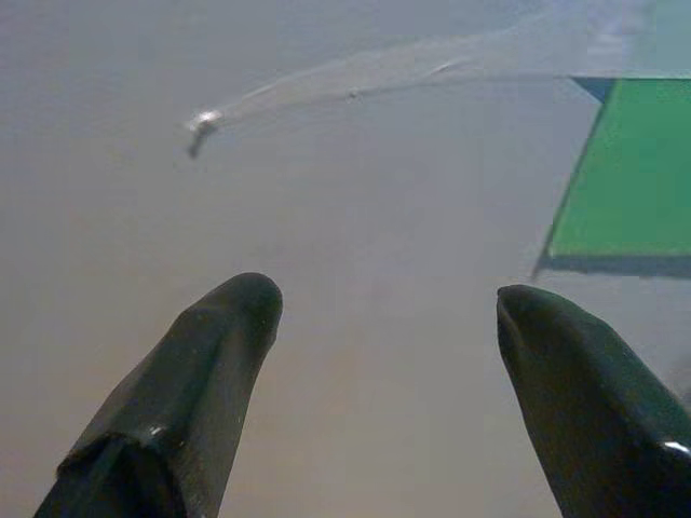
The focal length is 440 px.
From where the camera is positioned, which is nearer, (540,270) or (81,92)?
(81,92)

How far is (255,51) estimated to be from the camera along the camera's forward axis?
0.17 meters

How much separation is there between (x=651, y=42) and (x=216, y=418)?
22.1cm

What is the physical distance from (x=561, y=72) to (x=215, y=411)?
0.641ft

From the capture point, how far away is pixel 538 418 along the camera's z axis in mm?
81

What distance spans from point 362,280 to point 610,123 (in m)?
0.14

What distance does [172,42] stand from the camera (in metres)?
0.16

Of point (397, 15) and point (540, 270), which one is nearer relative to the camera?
point (397, 15)

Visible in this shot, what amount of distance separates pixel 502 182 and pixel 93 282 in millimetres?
214

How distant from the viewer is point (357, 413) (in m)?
0.32

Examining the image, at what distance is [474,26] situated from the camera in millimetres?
173

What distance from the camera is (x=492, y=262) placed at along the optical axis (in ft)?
0.82

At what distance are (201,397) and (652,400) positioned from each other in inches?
2.47

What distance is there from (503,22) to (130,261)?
0.664ft

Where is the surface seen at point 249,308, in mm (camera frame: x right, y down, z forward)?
(-19, 9, 84)

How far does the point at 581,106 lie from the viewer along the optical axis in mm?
197

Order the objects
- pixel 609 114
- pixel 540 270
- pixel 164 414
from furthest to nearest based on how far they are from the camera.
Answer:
pixel 540 270
pixel 609 114
pixel 164 414

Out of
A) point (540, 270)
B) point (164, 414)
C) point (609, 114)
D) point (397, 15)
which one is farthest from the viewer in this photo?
point (540, 270)

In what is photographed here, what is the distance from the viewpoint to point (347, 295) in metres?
0.25

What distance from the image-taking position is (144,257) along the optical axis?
0.718ft

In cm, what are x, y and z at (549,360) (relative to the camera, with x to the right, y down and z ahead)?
(3.6, 1.8, 7.8)

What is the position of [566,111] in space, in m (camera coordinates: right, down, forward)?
(0.100, -0.068, 0.198)

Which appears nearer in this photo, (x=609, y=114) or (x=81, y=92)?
(x=81, y=92)
